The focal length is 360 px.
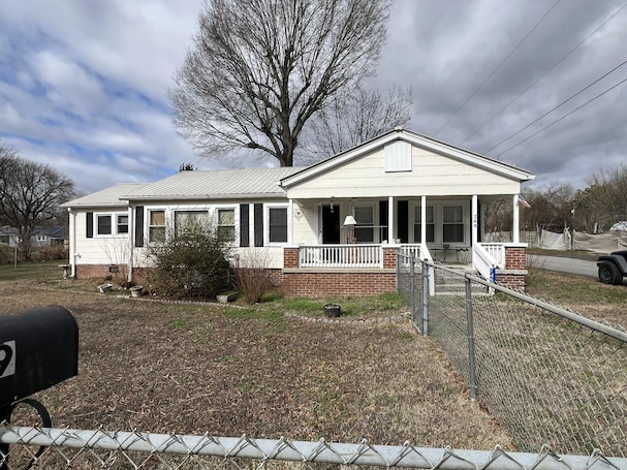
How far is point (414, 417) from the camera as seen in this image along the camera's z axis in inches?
138

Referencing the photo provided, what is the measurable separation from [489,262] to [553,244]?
29.9 m

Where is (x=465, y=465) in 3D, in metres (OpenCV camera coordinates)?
(0.51, 0.77, 1.22)

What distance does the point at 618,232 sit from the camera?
28.1 m

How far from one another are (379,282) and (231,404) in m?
7.44

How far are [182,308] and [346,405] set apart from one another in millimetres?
6805

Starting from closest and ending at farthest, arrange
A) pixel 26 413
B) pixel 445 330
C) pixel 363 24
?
1. pixel 26 413
2. pixel 445 330
3. pixel 363 24

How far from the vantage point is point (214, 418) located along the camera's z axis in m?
3.53

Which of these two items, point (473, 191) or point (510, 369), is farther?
point (473, 191)

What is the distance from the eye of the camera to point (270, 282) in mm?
12501

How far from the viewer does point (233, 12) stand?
2105 centimetres

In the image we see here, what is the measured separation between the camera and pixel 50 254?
27.7m

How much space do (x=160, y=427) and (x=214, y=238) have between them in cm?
826

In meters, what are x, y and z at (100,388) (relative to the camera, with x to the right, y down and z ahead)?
(-2.50, 1.81, 4.27)

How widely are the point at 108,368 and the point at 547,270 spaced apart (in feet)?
58.9

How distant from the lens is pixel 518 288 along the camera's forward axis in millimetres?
10258

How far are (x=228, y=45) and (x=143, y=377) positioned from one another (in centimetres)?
2180

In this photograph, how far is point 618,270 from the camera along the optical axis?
12.1 m

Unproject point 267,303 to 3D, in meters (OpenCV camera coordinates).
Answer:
(-1.29, 1.89, 10.10)

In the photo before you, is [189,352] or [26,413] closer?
[26,413]

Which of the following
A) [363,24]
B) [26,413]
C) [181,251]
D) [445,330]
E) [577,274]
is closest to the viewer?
[26,413]

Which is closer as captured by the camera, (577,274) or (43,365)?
(43,365)

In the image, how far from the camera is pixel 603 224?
37469mm
